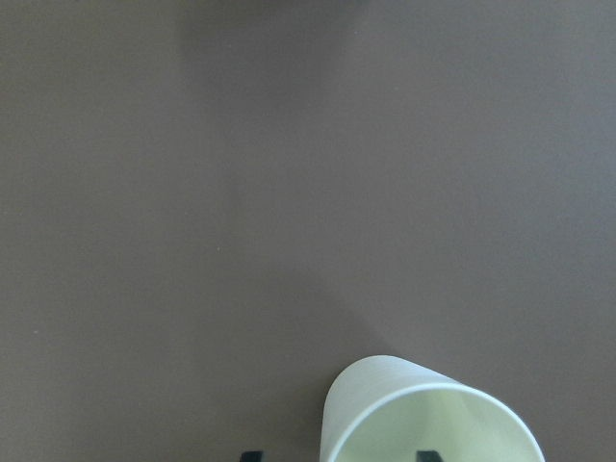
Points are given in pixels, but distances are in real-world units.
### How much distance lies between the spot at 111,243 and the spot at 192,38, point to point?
4.3in

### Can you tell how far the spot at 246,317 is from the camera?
8.7in

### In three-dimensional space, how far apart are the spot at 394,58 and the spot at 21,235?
8.1in

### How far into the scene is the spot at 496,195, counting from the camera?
9.1in

